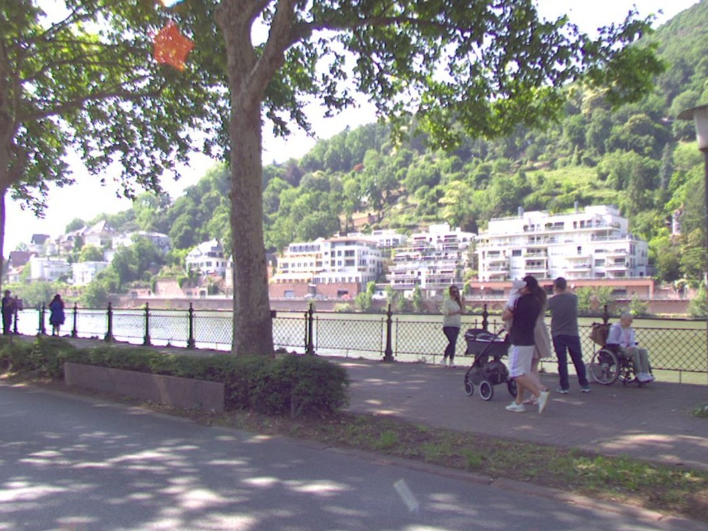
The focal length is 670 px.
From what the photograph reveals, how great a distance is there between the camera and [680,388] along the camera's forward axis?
33.9ft

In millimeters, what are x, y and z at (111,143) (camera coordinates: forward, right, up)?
(24091, -8723, 4251)

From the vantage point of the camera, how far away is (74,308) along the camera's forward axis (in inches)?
982

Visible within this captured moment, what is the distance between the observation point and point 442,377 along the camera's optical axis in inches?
485

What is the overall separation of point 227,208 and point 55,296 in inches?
656

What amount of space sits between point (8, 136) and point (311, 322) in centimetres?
996

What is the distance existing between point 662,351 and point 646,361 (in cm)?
89

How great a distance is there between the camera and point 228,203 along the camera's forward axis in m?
11.6

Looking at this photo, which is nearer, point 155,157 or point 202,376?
point 202,376

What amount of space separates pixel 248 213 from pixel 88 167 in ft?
60.8

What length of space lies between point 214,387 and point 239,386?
44 cm

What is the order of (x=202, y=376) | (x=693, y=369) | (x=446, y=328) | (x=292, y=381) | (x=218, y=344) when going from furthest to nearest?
(x=218, y=344) → (x=446, y=328) → (x=693, y=369) → (x=202, y=376) → (x=292, y=381)

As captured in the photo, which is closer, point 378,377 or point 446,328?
point 378,377

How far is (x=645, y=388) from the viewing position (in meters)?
10.5

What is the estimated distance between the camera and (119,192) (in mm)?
25719

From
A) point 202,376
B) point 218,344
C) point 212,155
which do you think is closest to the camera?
point 202,376

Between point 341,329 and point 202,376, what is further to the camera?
point 341,329

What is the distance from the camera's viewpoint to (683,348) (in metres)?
11.3

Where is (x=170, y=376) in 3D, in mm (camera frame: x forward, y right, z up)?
(9539, -2632, -1551)

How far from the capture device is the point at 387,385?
1116cm

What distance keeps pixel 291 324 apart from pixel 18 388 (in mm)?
7081

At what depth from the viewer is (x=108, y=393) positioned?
34.6 feet

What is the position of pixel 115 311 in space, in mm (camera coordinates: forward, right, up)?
(21813, -7822, -1462)
